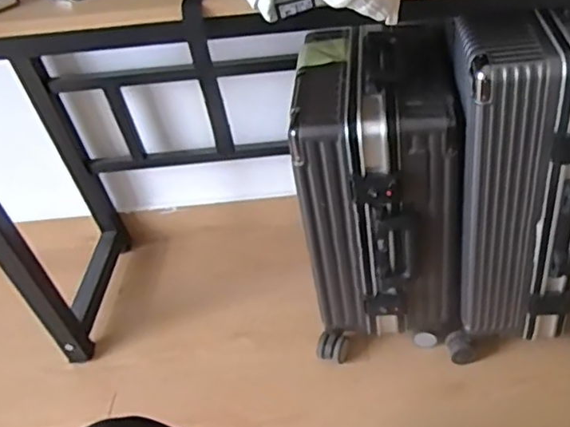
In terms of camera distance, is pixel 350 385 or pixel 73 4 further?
pixel 350 385

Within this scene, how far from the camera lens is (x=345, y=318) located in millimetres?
1092

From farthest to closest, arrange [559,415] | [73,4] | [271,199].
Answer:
[271,199]
[559,415]
[73,4]

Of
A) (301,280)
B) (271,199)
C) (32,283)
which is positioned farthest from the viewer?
(271,199)

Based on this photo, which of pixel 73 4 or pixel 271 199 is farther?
pixel 271 199

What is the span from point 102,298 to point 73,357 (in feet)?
0.462

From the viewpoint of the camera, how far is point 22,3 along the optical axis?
31.51 inches

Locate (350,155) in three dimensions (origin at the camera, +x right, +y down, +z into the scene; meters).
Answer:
(0.097, -0.084, 0.833)

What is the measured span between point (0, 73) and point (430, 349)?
36.38 inches

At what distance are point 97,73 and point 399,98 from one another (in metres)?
0.628

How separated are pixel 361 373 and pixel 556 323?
0.381 metres

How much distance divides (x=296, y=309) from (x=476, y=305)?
409 mm

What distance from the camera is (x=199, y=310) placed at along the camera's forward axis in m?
1.301

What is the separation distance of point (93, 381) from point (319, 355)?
0.451 metres

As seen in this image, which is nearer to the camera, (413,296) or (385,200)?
(385,200)

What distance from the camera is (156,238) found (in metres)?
1.475

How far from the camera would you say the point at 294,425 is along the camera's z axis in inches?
42.58

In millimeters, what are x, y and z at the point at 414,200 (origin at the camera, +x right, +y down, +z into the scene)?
(205, -20, 891)

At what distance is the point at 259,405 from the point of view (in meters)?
1.120

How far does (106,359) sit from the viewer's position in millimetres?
1265

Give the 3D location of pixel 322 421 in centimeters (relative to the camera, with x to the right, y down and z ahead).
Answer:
(7.4, 37.8, 108.1)

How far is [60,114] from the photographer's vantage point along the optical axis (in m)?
1.229

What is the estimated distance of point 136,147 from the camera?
129.4 cm
